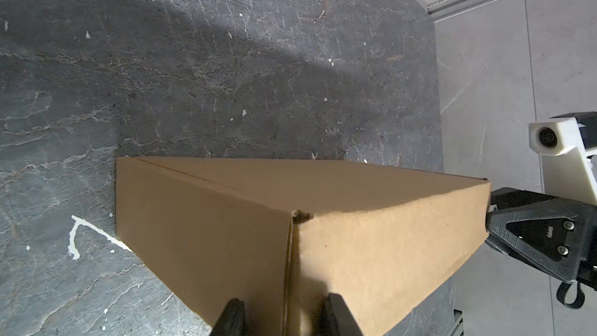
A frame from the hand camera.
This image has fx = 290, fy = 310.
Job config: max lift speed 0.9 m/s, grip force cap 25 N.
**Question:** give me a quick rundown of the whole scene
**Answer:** A brown cardboard box sits on a dark, stone-like surface with pale streaks and specks, with one corner towards the camera. Dark gripper fingertips show at the bottom edge, and a black gripper-like device with a white camera-like part is at the box's right end. Light grey panels or tiles fill the right side.

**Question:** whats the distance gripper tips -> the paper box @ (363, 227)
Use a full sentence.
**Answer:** From the end effector fingertips to the paper box @ (363, 227) it is 39 mm.

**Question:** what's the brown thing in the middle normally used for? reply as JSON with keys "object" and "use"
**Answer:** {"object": "cardboard box", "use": "packing, storing or shipping items"}

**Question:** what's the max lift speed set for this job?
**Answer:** The max lift speed is 0.9 m/s.

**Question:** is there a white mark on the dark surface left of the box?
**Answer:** Yes, there is.

